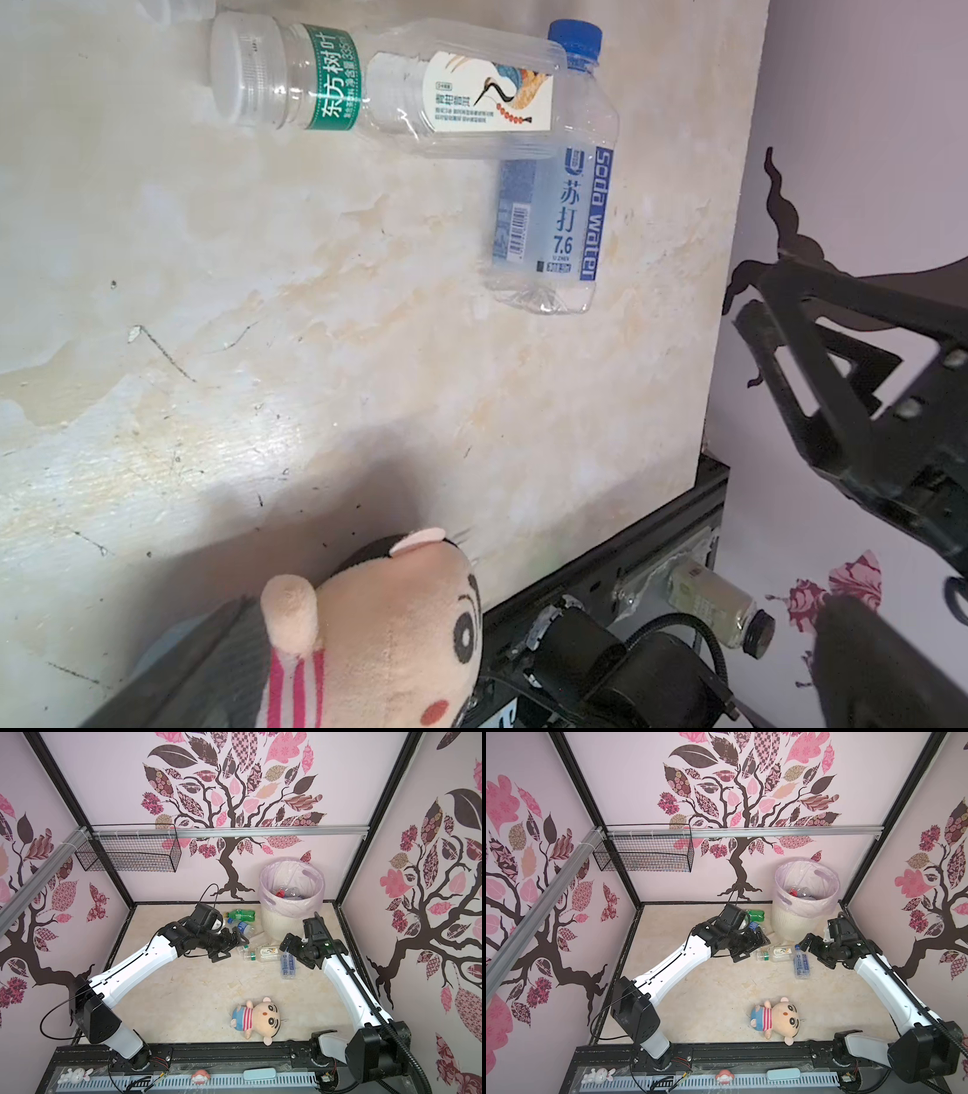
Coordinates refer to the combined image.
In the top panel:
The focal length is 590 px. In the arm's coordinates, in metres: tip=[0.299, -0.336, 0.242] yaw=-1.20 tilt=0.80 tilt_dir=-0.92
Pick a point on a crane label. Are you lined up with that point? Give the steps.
Crane label: at (491, 95)
Where the gripper would land if lowered vertically: (147, 323)
Error right in the picture ~ 0.140 m
Error up in the picture ~ 0.088 m
Picture right, in the arm's axes = (cos(yaw), sin(yaw)) = (cos(-1.20), sin(-1.20)) = (0.362, -0.932)
Picture up, in the arm's axes = (-sin(yaw), cos(yaw)) = (0.932, 0.362)
Move = error right * picture right + error up * picture up = 0.140 * (0.362, -0.932) + 0.088 * (0.932, 0.362) = (0.133, -0.099) m
Target = tip + move = (0.299, -0.336) + (0.133, -0.099) = (0.432, -0.435) m
Length of the move = sqrt(0.133**2 + (-0.099)**2) = 0.166 m
Lined up (within 0.02 m)? 0.166 >= 0.02, so no
